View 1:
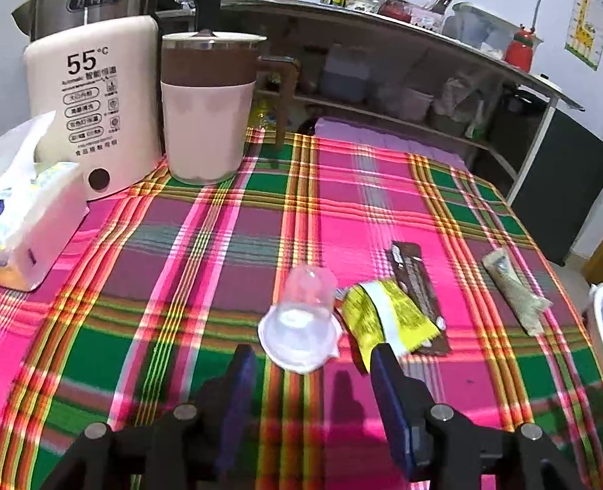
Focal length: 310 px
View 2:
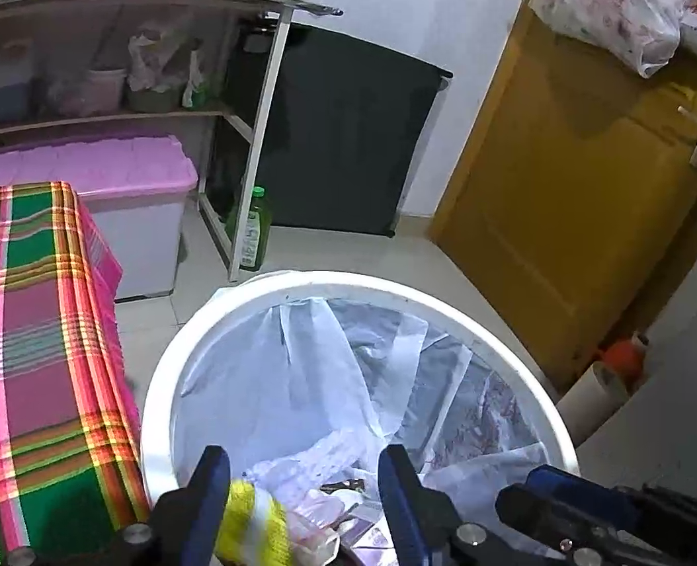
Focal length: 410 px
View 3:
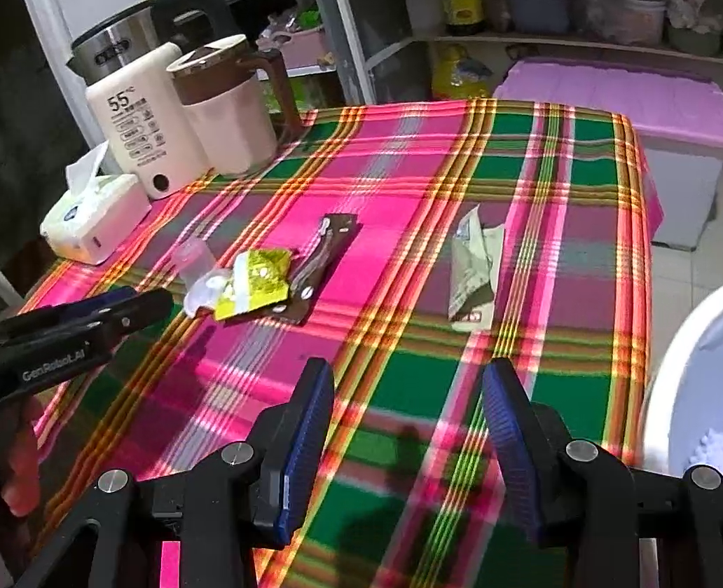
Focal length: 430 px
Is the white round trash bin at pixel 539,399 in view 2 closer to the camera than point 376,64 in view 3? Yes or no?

yes

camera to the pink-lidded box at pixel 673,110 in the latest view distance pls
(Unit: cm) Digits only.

62.8

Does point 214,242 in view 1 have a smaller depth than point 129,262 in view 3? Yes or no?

yes

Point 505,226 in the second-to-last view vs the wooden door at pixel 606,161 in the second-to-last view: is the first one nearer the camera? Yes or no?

no

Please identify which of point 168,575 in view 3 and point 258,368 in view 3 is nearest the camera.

point 168,575 in view 3

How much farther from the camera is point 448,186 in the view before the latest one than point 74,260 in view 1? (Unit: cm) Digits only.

137.1

